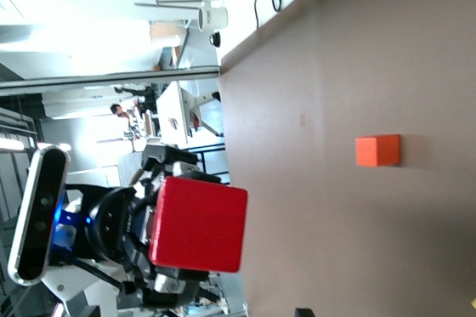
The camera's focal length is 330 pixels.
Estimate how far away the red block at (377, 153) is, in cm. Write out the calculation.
Actual span ~ 5.1 cm
Opposite edges: (377, 135), (378, 165)
Span in pixels = sqrt((378 - 377)**2 + (165 - 135)**2) = 30 px
Depth = focal length * actual span / span in pixels = 330 * 5.1 / 30 = 56.1 cm
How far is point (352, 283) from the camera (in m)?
0.75
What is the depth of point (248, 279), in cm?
154.2
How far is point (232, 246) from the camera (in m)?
0.19
